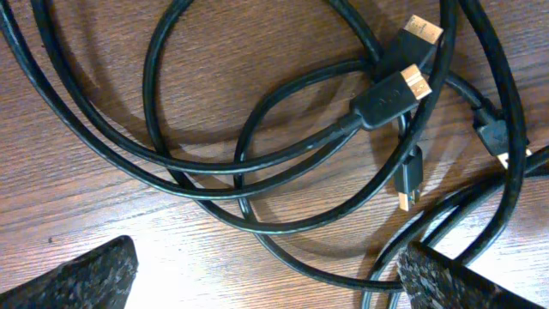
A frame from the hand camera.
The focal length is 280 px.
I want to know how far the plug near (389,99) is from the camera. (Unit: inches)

It's 4.1in away.

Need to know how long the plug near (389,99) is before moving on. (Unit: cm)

2.6cm or so.

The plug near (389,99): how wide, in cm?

roughly 1.4cm

